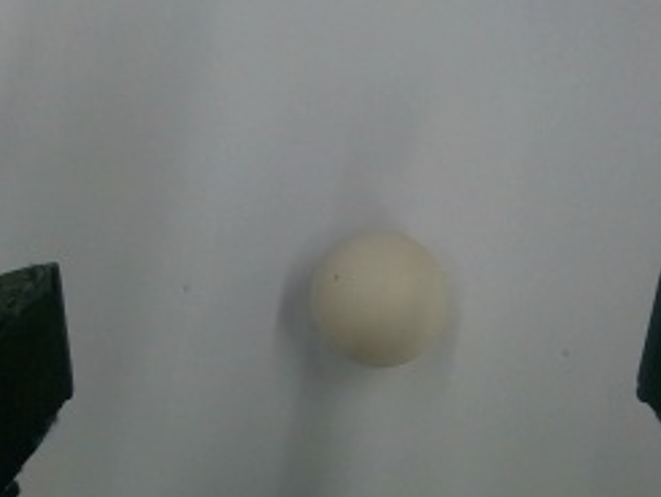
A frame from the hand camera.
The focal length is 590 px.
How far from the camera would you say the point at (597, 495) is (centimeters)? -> 18.9 cm
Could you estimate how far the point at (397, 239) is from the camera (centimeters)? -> 17.4 cm
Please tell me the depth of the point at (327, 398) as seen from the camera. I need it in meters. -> 0.192 m
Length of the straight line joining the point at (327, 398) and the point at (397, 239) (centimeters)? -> 5.9 cm
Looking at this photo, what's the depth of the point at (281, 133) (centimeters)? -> 20.1 cm
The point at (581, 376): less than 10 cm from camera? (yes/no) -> No
